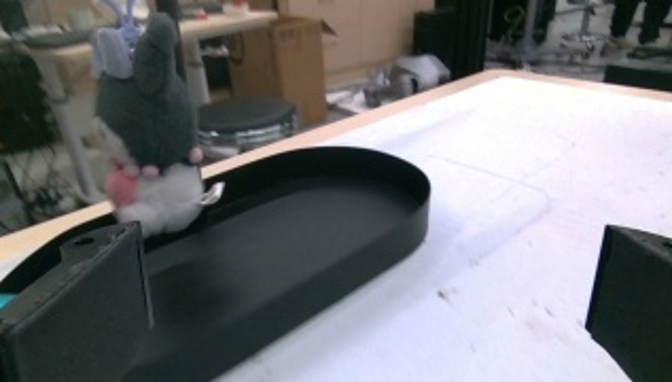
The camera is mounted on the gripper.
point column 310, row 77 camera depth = 92.4 in
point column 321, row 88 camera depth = 95.0 in
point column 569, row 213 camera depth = 13.8 in
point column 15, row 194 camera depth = 57.6 in
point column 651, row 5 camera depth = 131.2 in
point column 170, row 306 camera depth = 10.5 in
